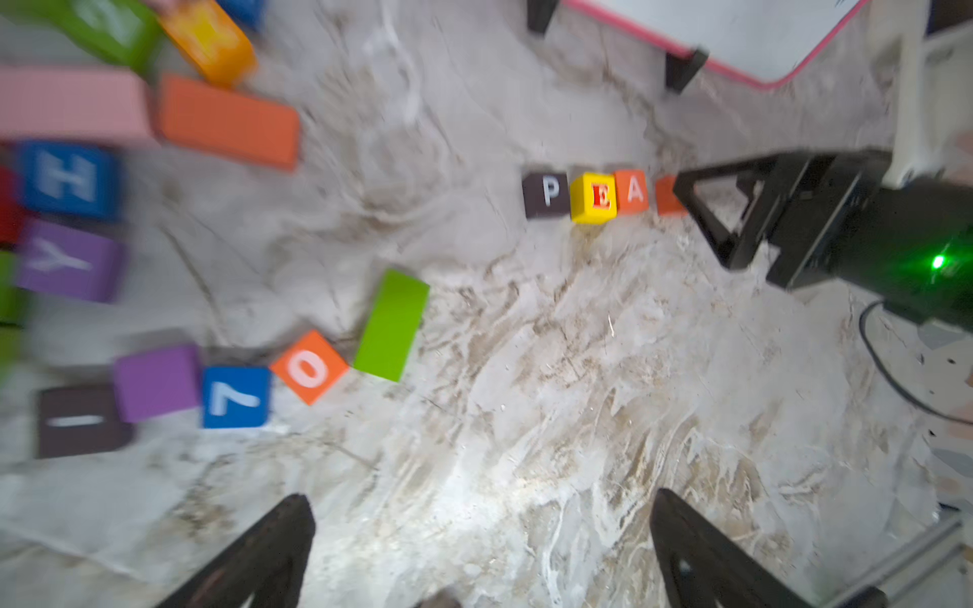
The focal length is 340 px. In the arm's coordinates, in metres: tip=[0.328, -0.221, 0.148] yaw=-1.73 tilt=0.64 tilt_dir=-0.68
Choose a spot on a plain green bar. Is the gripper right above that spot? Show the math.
Plain green bar: at (397, 313)
Going straight down, the gripper lands at: (408, 413)
Gap right in the image ~ -0.010 m
Gap up in the image ~ 0.059 m
Image right, in the arm's axes = (cos(yaw), sin(yaw)) = (cos(-1.73), sin(-1.73)) = (-0.159, -0.987)
Image up, in the arm's axes = (-sin(yaw), cos(yaw)) = (0.987, -0.159)
Move = gap right * image right + gap up * image up = -0.010 * (-0.159, -0.987) + 0.059 * (0.987, -0.159) = (0.060, 0.000) m
New position = tip + move = (0.328, -0.221) + (0.060, 0.000) = (0.388, -0.221) m
Length of the move = sqrt(0.060**2 + 0.000**2) = 0.060 m
Lined up (within 0.02 m)? 0.060 >= 0.02, so no
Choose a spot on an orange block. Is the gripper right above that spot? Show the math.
Orange block: at (218, 121)
Going straight down, the gripper lands at: (408, 413)
Gap right in the image ~ -0.103 m
Gap up in the image ~ 0.152 m
Image right, in the arm's axes = (cos(yaw), sin(yaw)) = (cos(-1.73), sin(-1.73)) = (-0.159, -0.987)
Image up, in the arm's axes = (-sin(yaw), cos(yaw)) = (0.987, -0.159)
Move = gap right * image right + gap up * image up = -0.103 * (-0.159, -0.987) + 0.152 * (0.987, -0.159) = (0.166, 0.077) m
New position = tip + move = (0.328, -0.221) + (0.166, 0.077) = (0.494, -0.144) m
Length of the move = sqrt(0.166**2 + 0.077**2) = 0.183 m
Lined up (within 0.02 m)? 0.183 >= 0.02, so no
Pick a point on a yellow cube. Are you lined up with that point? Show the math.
Yellow cube: at (593, 188)
Going straight down, the gripper lands at: (408, 413)
Gap right in the image ~ 0.127 m
Gap up in the image ~ 0.147 m
Image right, in the arm's axes = (cos(yaw), sin(yaw)) = (cos(-1.73), sin(-1.73)) = (-0.159, -0.987)
Image up, in the arm's axes = (-sin(yaw), cos(yaw)) = (0.987, -0.159)
Move = gap right * image right + gap up * image up = 0.127 * (-0.159, -0.987) + 0.147 * (0.987, -0.159) = (0.125, -0.149) m
New position = tip + move = (0.328, -0.221) + (0.125, -0.149) = (0.453, -0.370) m
Length of the move = sqrt(0.125**2 + (-0.149)**2) = 0.194 m
Lined up (within 0.02 m)? 0.194 >= 0.02, so no
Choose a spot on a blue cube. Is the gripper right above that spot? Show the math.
Blue cube: at (82, 195)
Going straight down, the gripper lands at: (408, 413)
Gap right in the image ~ -0.154 m
Gap up in the image ~ 0.108 m
Image right, in the arm's axes = (cos(yaw), sin(yaw)) = (cos(-1.73), sin(-1.73)) = (-0.159, -0.987)
Image up, in the arm's axes = (-sin(yaw), cos(yaw)) = (0.987, -0.159)
Move = gap right * image right + gap up * image up = -0.154 * (-0.159, -0.987) + 0.108 * (0.987, -0.159) = (0.131, 0.135) m
New position = tip + move = (0.328, -0.221) + (0.131, 0.135) = (0.459, -0.086) m
Length of the move = sqrt(0.131**2 + 0.135**2) = 0.188 m
Lined up (within 0.02 m)? 0.188 >= 0.02, so no
